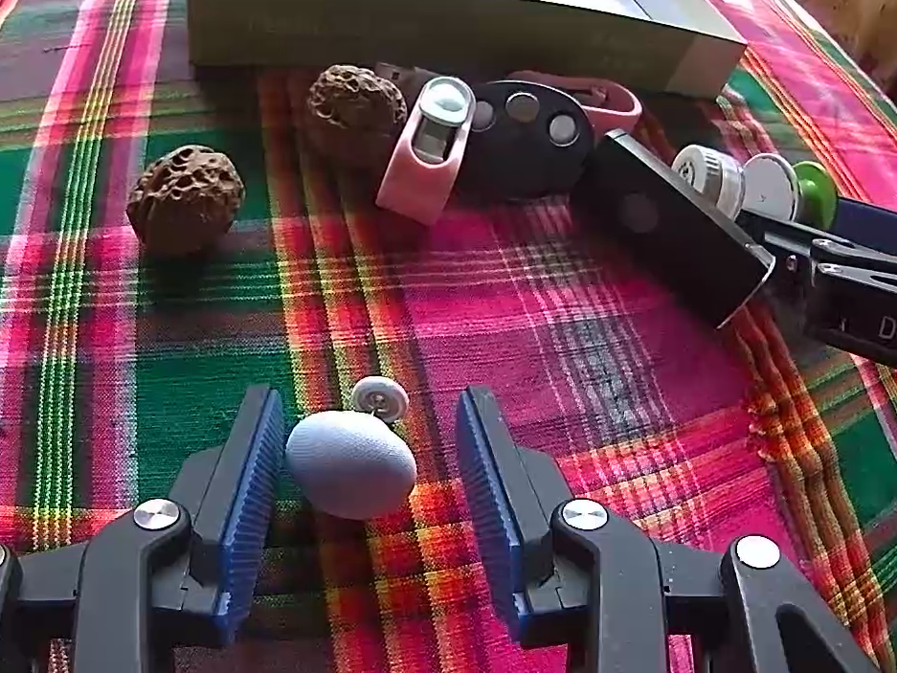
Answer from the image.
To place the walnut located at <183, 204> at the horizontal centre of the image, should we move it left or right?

Right.

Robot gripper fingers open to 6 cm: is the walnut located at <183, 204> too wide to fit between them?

No.

